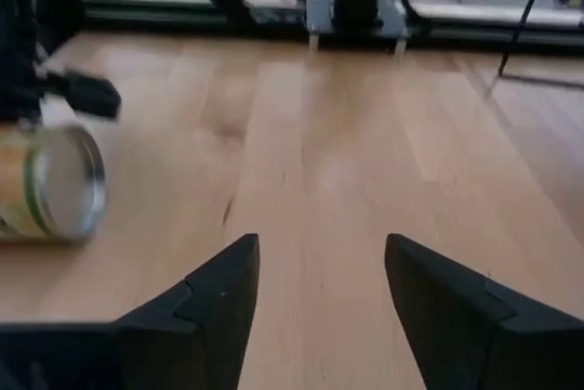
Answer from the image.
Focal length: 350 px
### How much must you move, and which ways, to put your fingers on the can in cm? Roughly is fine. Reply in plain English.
15 cm left, 0 cm up and 8 cm forward from the fingertips.

